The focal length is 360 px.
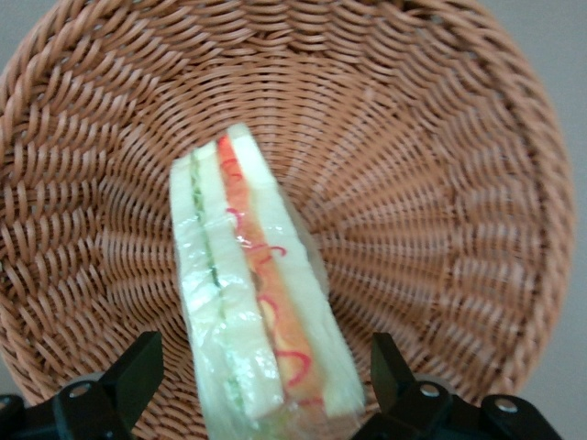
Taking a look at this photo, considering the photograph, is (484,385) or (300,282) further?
(484,385)

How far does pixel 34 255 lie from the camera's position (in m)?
0.189

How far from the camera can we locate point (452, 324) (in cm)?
21.2

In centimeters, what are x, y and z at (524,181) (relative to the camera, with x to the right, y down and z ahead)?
(11.4, -2.2, 17.6)

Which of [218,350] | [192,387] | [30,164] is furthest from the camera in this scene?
[192,387]

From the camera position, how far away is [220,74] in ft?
0.653

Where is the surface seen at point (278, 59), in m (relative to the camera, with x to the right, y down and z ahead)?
(-0.010, -0.093, 0.199)

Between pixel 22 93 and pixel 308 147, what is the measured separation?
0.139 m

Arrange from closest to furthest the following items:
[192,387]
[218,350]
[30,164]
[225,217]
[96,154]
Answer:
[218,350], [225,217], [30,164], [96,154], [192,387]

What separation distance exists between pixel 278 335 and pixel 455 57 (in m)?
0.151

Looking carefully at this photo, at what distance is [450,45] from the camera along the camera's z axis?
0.166 m

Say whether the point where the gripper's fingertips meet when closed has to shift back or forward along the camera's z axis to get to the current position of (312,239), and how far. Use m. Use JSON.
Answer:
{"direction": "forward", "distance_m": 0.024}

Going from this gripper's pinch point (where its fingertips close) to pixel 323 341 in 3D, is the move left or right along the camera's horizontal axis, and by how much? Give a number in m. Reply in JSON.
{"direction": "right", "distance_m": 0.021}

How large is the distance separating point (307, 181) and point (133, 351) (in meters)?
0.125

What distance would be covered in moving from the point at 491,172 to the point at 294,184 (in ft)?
0.348

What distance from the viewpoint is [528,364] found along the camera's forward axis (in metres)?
0.182

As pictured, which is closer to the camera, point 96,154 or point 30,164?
point 30,164

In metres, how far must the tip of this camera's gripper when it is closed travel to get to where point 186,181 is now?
0.082

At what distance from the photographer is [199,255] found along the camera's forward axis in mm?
140

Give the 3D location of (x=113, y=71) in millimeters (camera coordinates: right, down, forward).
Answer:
(-93, -78, 180)

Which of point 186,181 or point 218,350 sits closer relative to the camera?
point 218,350

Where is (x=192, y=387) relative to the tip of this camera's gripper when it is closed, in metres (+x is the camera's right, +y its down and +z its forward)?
(-0.055, 0.053, 0.066)

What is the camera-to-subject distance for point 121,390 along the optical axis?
115 millimetres

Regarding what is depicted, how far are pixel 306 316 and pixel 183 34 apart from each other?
15.5cm

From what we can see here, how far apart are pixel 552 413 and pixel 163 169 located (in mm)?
298

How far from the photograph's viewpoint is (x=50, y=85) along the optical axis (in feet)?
0.543

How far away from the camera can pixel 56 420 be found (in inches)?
3.73
